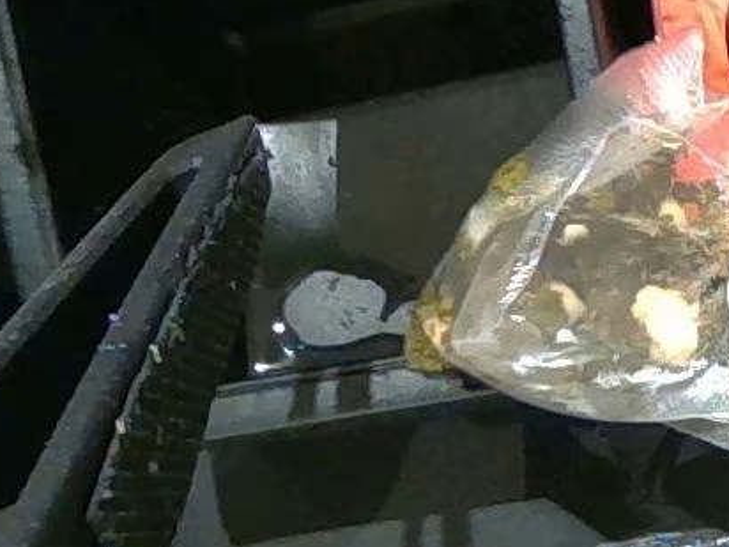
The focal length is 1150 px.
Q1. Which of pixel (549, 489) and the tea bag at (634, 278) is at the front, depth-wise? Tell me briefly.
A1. Going with the tea bag at (634, 278).

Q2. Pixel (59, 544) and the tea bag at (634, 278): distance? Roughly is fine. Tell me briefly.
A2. About 0.07 m apart.

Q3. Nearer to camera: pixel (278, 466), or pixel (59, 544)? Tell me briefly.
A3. It looks like pixel (59, 544) is nearer.

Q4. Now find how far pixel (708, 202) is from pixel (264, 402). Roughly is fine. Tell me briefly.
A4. I get 0.07 m.

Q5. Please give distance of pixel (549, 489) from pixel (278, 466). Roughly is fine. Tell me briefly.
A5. About 0.05 m, straight-line.

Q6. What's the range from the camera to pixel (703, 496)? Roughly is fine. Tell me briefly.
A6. I'd estimate 0.20 m.

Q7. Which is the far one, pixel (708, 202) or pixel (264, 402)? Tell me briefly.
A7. Pixel (264, 402).

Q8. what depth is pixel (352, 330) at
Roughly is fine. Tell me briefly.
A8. It's roughly 0.21 m from the lens.

